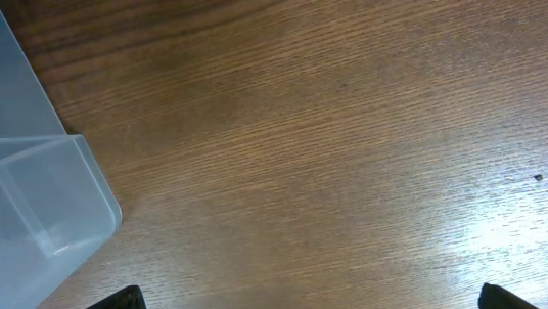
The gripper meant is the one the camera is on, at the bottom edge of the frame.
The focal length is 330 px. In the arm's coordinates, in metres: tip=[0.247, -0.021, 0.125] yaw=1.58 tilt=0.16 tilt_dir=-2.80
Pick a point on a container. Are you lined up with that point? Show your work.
Container: pixel (49, 208)
Spot straight below the gripper: (316, 179)
Gap right in the picture ≈ -0.191 m
Gap up in the picture ≈ -0.023 m
Picture right, in the arm's axes = (cos(yaw), sin(yaw)) = (cos(1.58), sin(1.58)) = (-0.009, 1.000)
Picture up, in the arm's axes = (-sin(yaw), cos(yaw)) = (-1.000, -0.009)
Move = gap right · picture right + gap up · picture up = -0.191 · (-0.009, 1.000) + (-0.023) · (-1.000, -0.009) = (0.025, -0.191) m
New position = tip + move = (0.247, -0.021) + (0.025, -0.191) = (0.272, -0.212) m
Length of the move = √(0.025² + (-0.191)²) = 0.193 m
Lined up (within 0.02 m)? 0.193 ≥ 0.02, so no
